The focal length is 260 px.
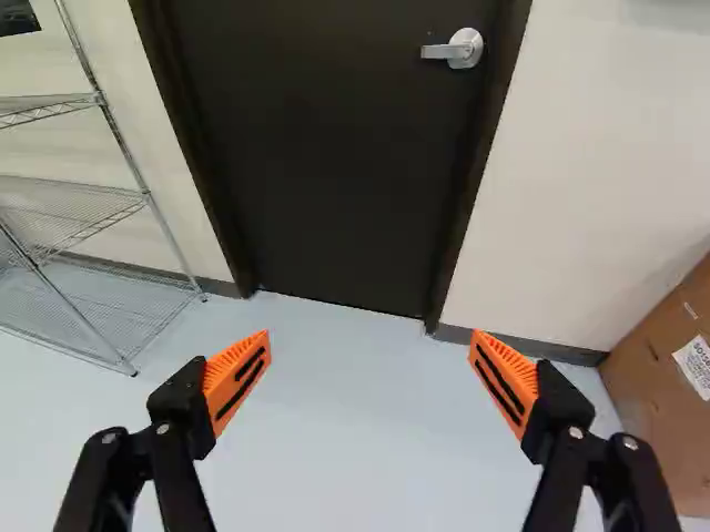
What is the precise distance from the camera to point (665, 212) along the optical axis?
0.658 meters

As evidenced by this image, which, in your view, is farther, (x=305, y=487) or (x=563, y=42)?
(x=305, y=487)

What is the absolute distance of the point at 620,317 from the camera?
34.46 inches

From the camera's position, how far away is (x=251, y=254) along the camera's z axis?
118.8 cm

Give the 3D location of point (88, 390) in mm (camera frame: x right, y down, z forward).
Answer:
(-950, 389, 893)

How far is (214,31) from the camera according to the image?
0.696 metres

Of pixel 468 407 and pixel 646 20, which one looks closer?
pixel 646 20

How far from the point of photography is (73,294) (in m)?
1.256

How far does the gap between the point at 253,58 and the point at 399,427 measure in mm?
1160

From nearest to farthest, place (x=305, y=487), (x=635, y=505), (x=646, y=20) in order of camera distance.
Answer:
(x=635, y=505)
(x=646, y=20)
(x=305, y=487)

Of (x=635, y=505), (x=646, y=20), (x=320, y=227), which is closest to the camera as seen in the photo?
(x=635, y=505)

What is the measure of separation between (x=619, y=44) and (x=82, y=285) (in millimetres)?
2141

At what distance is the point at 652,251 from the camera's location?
2.376ft

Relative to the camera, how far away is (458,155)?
2.473 ft

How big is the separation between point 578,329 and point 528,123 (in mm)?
753

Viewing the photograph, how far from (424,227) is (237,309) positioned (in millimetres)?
888

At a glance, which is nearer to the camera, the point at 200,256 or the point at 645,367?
the point at 645,367

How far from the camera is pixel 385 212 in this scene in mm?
906

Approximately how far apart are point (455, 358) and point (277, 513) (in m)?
0.733

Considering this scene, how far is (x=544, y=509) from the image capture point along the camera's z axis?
0.080 m

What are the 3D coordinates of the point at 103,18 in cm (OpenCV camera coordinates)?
(-69.4, -69.7, 66.1)

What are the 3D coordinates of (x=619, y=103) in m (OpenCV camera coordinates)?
(0.553, -0.378, 0.550)

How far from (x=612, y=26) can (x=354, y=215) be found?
0.743m
